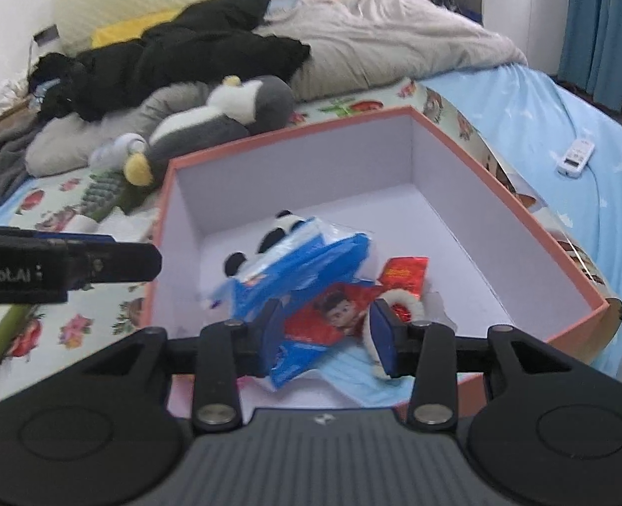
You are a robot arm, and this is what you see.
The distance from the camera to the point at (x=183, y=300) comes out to 34.5 centimeters.
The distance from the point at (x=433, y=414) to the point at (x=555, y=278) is 24.5 centimeters.
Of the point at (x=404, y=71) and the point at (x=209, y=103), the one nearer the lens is the point at (x=209, y=103).
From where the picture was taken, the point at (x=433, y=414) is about 5.8 centimeters away.
